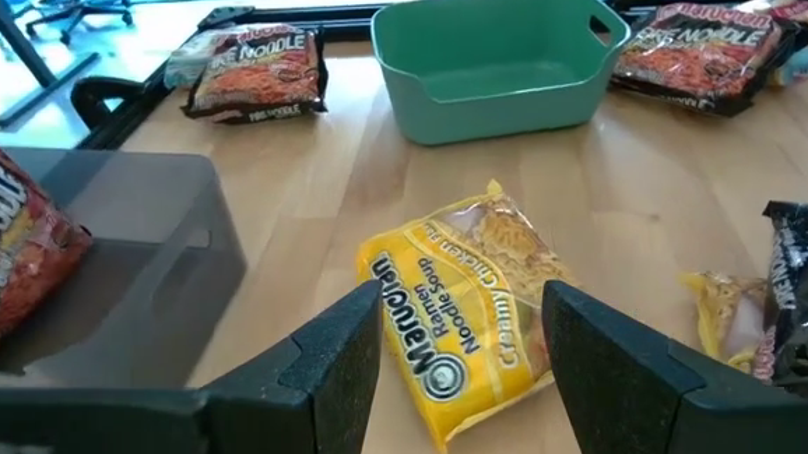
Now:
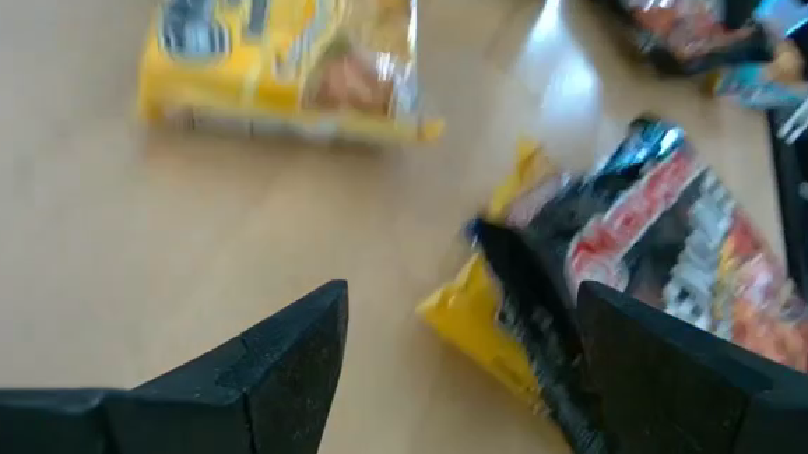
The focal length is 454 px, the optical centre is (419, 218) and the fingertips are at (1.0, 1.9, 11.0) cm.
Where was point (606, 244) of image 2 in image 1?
out of view
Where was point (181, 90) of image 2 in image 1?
[462, 422]
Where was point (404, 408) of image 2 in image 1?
out of view
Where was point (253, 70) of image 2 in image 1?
[491, 373]
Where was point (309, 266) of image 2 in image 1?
out of view
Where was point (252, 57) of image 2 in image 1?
[483, 364]
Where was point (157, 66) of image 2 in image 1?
[437, 413]
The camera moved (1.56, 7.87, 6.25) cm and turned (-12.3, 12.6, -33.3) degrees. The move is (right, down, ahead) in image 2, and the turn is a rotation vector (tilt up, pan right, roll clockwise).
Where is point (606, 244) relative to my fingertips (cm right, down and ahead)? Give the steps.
Same point in image 1: out of view, so can't triangulate
Depth ≈ 15.6 cm
Right of the camera = (x - centre x) × depth / focal length = (606 - 419) × 15.6 / 454 = 6.4 cm
Down from the camera = (y - centre y) × depth / focal length = (244 - 218) × 15.6 / 454 = 0.9 cm
Offset = (right, down, depth) - fingertips = (6.4, 0.9, 15.6) - (1.0, 1.9, 11.0) = (5.4, -1.0, 4.6) cm
Between the fingers? no
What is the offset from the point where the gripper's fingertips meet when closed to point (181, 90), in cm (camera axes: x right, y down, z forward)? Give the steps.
Same point in image 1: (462, 422)
Lens distortion: small
With the camera's turn undone = (462, 422) rotated by (12.3, -12.6, 33.3) degrees = (279, 285)
Parallax in y = 285 - 90 = 195 px
Pixels from centre = 285 - 218 = 67 px
Depth = (focal length × move down - pixels from centre × move ahead) / parallax = (454 × 7.87 - 67 × 6.25) / 195 = (3572.98 - 418.75) / 195 = 3154.23 / 195 = 16.2 cm
Right of the camera = (x - centre x) × depth / focal length = (181 - 419) × 16.2 / 454 = -8.5 cm
Down from the camera = (y - centre y) × depth / focal length = (90 - 218) × 16.2 / 454 = -4.6 cm
Offset = (right, down, depth) - fingertips = (-8.5, -4.6, 16.2) - (1.0, 1.9, 11.0) = (-9.5, -6.5, 5.2) cm
Between the fingers? no
